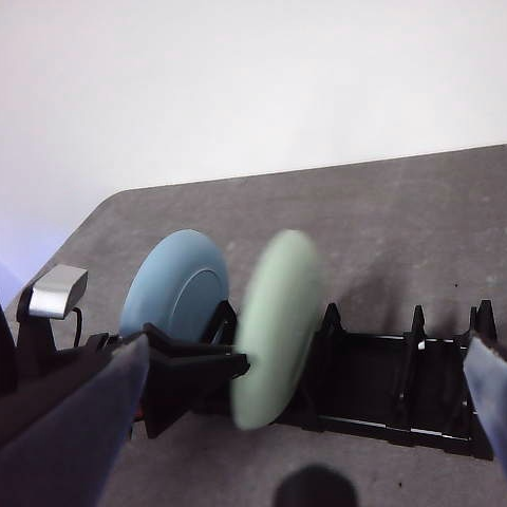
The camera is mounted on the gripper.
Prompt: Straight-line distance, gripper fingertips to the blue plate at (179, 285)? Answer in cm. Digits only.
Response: 37.5

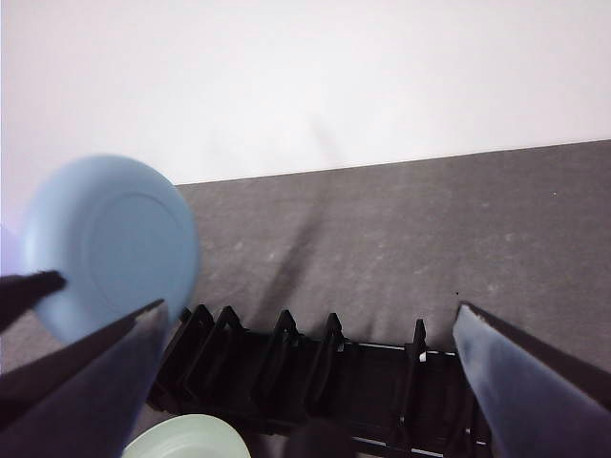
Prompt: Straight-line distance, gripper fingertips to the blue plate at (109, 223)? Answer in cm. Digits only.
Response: 25.4

